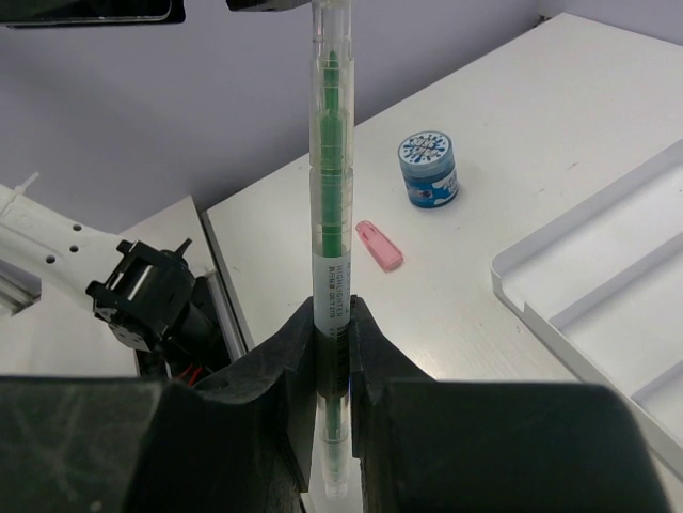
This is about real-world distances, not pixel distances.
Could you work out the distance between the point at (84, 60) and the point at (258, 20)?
22.8 centimeters.

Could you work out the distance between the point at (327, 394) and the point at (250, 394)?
6.0 centimeters.

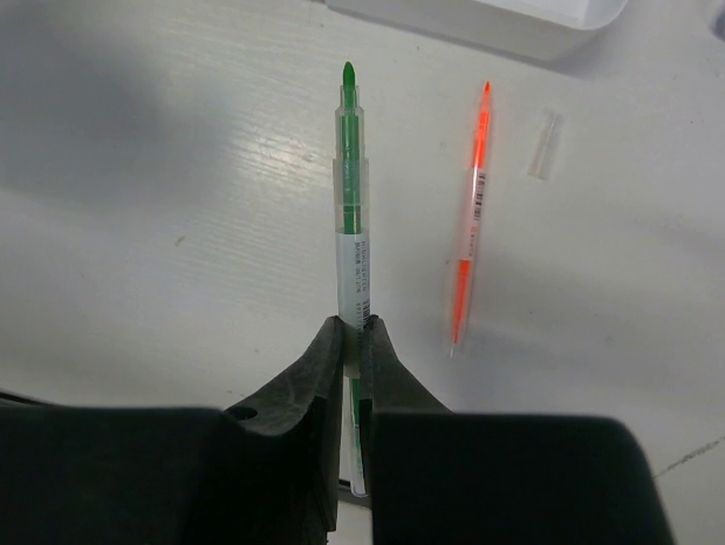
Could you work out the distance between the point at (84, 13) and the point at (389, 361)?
25.3 centimeters.

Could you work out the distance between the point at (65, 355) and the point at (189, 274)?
8.5 centimeters.

